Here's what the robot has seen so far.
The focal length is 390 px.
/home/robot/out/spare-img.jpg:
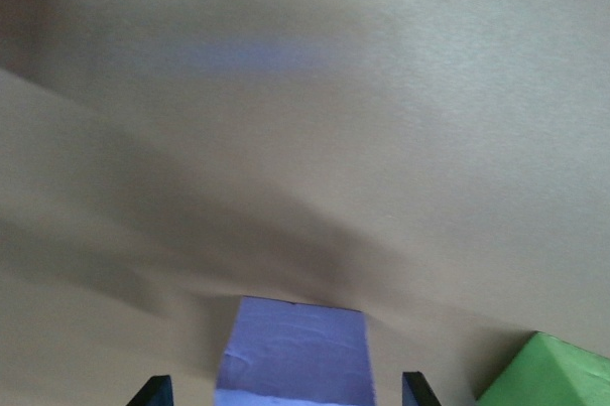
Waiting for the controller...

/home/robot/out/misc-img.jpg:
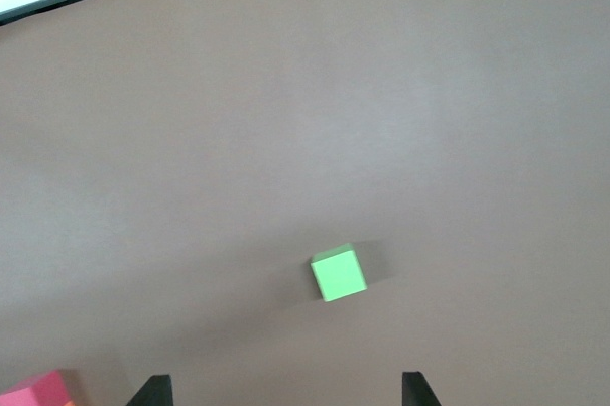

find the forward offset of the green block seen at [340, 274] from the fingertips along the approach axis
0.380 metres
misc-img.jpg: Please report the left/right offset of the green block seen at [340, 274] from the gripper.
right: 0.049 metres
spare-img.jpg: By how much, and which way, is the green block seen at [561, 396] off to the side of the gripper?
right: 0.117 metres
